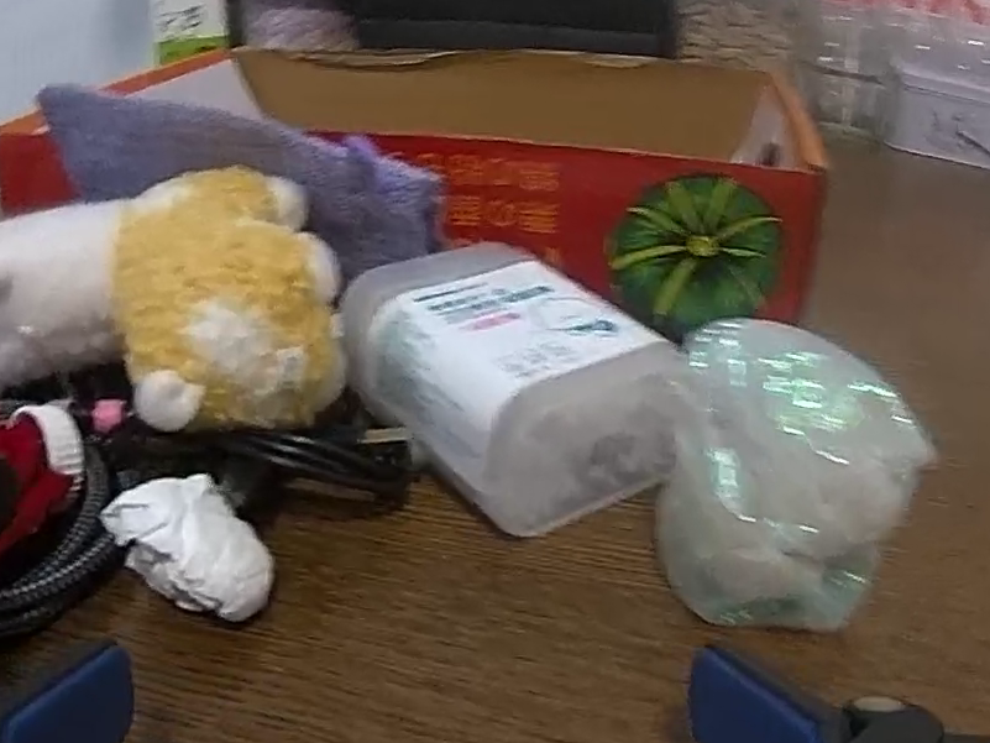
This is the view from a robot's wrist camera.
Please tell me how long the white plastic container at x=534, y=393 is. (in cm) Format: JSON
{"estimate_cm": 9.4}
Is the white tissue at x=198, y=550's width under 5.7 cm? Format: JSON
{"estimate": true}
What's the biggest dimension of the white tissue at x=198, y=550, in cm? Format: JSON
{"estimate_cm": 3.9}
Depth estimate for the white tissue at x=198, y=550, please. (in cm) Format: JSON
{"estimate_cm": 19.3}
